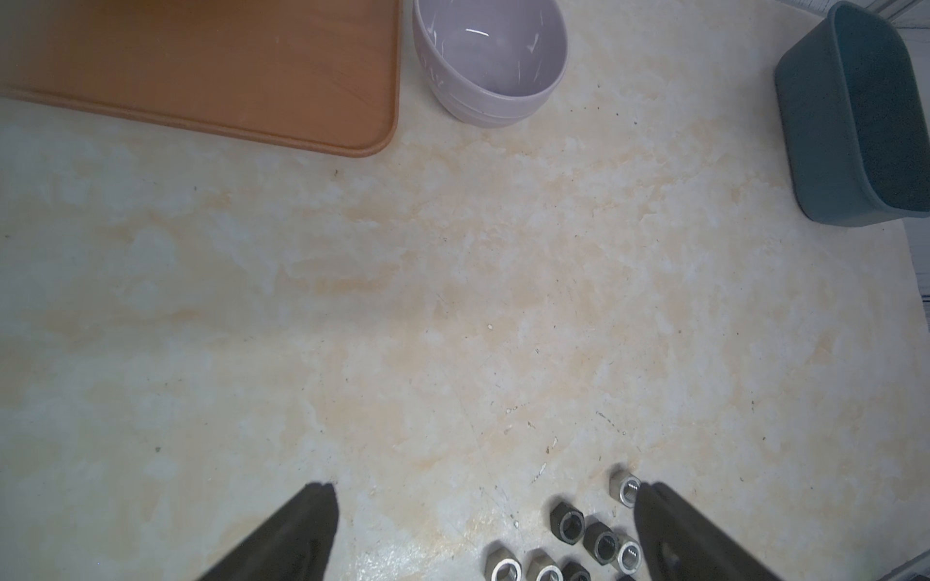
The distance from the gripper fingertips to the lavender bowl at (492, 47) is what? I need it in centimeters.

30.2 centimetres.

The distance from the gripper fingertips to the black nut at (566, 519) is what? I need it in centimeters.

20.6 centimetres.

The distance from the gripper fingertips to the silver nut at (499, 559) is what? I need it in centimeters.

18.2 centimetres.

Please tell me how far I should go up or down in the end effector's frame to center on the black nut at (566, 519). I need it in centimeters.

Down 16.7 centimetres.

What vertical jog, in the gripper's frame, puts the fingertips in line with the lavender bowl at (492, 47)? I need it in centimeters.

Up 14.6 centimetres.

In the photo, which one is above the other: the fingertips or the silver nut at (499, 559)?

The fingertips.

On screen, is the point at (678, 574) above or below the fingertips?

Below.

